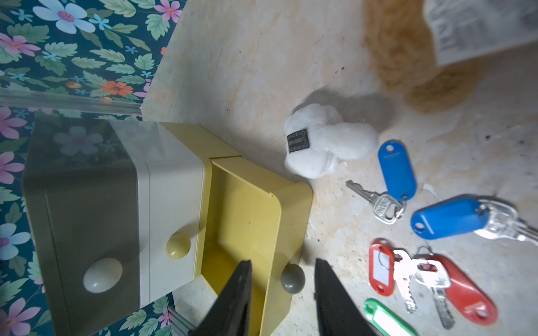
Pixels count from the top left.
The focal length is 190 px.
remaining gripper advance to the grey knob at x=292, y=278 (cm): 7
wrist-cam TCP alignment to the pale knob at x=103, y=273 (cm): left: 17, down: 9
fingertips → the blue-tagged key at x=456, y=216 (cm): 14
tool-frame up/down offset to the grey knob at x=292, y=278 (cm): down: 11
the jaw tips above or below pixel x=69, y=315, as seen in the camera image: above
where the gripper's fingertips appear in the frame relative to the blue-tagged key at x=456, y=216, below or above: below
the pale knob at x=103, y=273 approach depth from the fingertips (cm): 6
